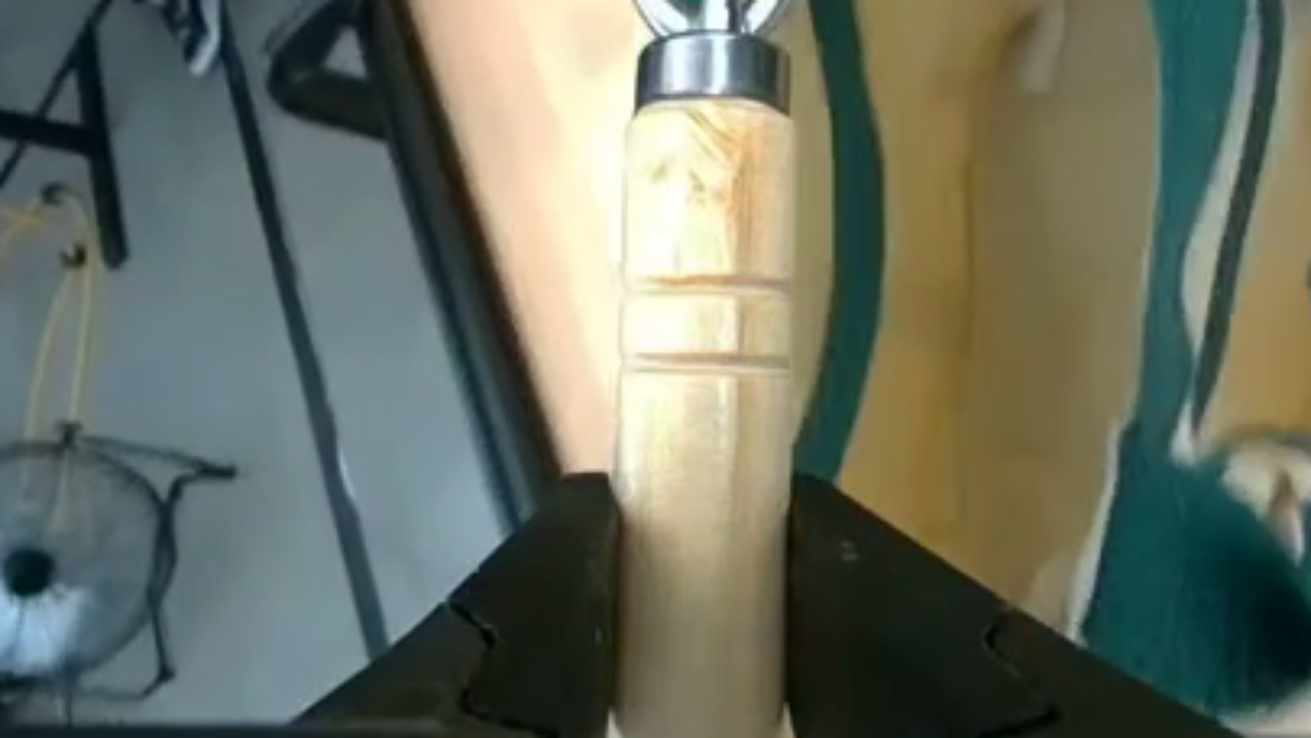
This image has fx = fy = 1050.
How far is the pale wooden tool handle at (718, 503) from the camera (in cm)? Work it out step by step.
Real span ≈ 1.6 cm
Endpoints: (621, 501), (786, 506)
Span in pixels = sqrt((786 - 621)^2 + (506 - 501)^2) = 165 px
Distance = focal length * real span / span in pixels = 1050 * 1.6 / 165 = 10.2 cm
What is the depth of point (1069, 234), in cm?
26.1
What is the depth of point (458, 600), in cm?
7.4
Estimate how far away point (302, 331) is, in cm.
207.0
